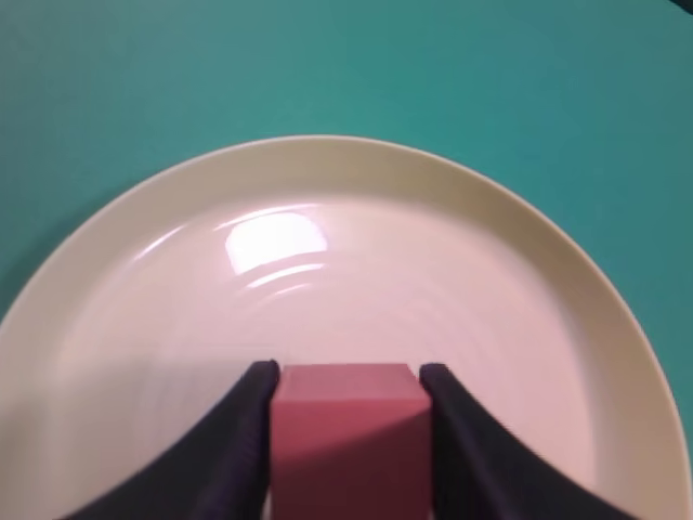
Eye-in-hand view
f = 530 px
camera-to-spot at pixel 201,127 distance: 218 millimetres.
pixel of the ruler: Ruler not visible.
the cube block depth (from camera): 94 millimetres.
